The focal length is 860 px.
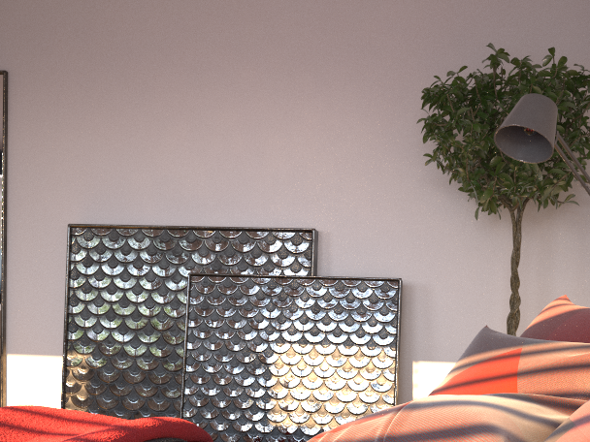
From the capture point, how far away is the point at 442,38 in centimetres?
417

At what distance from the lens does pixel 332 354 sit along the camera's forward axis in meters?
3.96

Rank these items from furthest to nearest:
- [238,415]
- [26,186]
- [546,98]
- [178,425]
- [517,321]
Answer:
[26,186] → [238,415] → [517,321] → [546,98] → [178,425]

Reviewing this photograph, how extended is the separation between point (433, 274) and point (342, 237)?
0.48 metres

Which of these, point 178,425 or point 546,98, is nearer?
point 178,425

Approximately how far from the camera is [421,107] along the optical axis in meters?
4.17

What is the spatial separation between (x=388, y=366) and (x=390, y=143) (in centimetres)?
108

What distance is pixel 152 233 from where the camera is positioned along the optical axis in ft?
14.1

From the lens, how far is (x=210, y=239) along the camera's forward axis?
424 centimetres

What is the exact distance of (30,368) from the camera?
447 centimetres

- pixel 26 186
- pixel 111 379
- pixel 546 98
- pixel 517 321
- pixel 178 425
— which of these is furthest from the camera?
pixel 26 186

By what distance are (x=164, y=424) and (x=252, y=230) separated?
6.50 feet

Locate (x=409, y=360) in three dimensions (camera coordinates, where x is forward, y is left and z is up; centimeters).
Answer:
(409, -56, -67)

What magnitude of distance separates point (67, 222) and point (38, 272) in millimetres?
302

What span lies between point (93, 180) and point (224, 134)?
2.35 feet

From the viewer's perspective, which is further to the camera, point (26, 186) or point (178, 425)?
point (26, 186)

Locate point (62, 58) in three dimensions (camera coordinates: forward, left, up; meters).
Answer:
(4.54, 1.17, 0.81)

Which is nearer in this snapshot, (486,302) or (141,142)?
(486,302)

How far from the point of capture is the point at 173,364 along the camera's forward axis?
4197 millimetres

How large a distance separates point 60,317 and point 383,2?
2247mm

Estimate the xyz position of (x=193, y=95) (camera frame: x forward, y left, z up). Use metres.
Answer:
(4.39, 0.50, 0.61)

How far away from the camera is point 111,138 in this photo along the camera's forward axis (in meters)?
4.46

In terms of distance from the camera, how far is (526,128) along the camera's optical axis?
2740 millimetres
